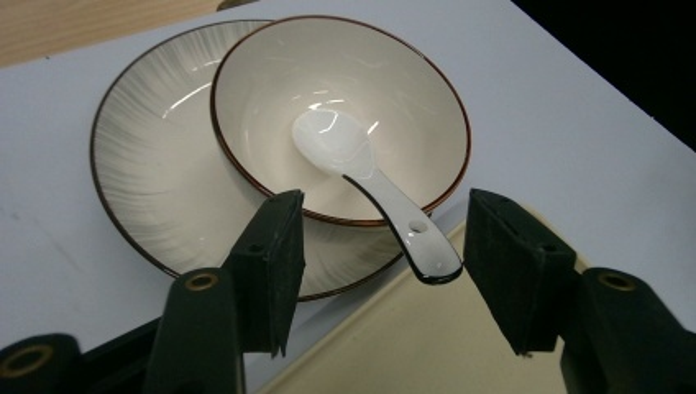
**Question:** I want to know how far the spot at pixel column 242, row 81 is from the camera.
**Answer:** Roughly 16 cm.

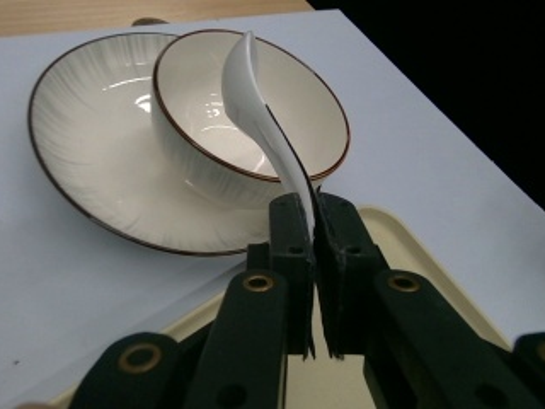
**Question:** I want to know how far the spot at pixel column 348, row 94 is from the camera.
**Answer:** Roughly 38 cm.

